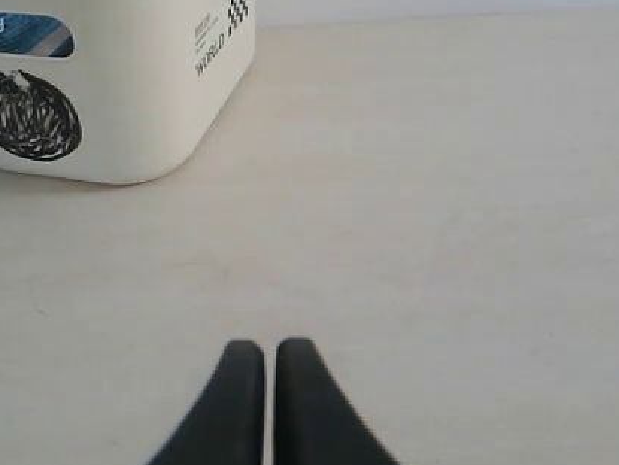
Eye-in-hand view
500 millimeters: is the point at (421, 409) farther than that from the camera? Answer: No
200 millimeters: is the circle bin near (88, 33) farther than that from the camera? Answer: Yes
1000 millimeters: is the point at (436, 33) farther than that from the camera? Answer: No
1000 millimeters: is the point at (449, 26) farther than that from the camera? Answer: No
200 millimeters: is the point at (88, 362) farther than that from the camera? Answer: Yes
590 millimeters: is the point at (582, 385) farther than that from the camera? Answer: No
